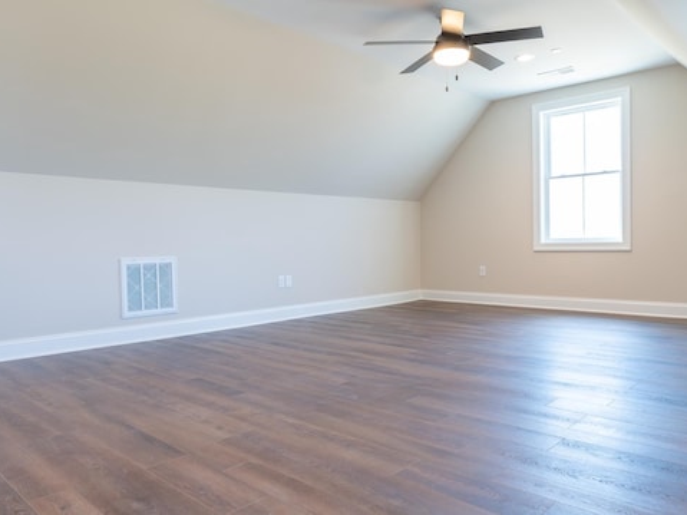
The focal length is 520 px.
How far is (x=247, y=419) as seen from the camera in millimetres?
2411

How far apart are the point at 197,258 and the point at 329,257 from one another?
167 centimetres

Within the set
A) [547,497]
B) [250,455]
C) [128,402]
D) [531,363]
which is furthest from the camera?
[531,363]

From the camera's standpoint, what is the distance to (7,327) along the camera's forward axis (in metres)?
3.85

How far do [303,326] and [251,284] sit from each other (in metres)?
0.71

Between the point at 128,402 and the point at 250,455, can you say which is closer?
the point at 250,455

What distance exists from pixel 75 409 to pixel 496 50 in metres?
4.07

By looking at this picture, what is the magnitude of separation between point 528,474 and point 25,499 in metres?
1.64

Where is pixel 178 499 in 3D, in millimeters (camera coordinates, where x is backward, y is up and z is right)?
(-1657, -760, -516)

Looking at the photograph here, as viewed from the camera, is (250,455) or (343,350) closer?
(250,455)

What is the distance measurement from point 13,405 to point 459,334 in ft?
10.4

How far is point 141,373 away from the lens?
334cm

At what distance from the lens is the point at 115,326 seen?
438 centimetres

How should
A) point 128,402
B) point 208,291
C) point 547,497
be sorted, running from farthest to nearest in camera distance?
1. point 208,291
2. point 128,402
3. point 547,497

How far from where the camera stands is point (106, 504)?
5.41 ft

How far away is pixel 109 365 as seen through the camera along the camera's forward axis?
360cm

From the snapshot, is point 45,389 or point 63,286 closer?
point 45,389

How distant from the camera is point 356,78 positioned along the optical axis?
4.70 m

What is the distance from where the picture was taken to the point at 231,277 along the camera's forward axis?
517 centimetres

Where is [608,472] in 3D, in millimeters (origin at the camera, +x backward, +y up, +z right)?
(-1737, -730, 900)

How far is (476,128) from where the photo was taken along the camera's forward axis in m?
6.45

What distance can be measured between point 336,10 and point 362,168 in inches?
96.1

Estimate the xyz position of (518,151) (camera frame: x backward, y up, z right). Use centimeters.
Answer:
(-612, 126, 208)
